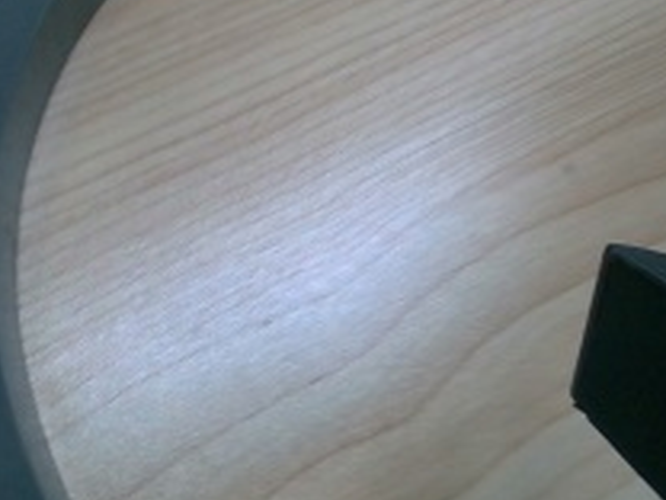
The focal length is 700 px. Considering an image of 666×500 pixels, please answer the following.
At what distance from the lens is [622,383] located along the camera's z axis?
3.65 inches

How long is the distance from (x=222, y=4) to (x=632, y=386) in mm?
117

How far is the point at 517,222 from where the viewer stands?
15.1 centimetres

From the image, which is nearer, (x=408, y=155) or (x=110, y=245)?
(x=110, y=245)

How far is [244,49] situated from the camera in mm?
156

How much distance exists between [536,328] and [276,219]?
0.06 m

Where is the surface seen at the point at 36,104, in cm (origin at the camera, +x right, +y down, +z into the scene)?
(-6.0, -3.0, 13.5)

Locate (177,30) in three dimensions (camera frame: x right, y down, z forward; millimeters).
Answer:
(-35, -49, 155)

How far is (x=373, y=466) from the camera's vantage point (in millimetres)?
127

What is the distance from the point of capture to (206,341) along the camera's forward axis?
0.13 m

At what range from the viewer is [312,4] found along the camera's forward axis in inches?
6.45

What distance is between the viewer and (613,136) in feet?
0.54

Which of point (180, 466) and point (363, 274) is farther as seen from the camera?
point (363, 274)

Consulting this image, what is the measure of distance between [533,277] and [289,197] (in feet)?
0.17

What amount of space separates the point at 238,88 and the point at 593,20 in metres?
0.09

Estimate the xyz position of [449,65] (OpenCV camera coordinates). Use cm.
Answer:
(2.5, -4.1, 16.4)

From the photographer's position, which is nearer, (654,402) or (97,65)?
(654,402)

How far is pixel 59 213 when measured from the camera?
0.13m

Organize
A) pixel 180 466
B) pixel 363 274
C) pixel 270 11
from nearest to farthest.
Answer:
1. pixel 180 466
2. pixel 363 274
3. pixel 270 11

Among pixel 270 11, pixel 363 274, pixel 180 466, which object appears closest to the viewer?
pixel 180 466

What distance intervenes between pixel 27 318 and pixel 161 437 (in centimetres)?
3.4

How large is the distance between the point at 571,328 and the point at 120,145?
0.320 feet

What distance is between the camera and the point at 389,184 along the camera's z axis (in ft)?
0.49
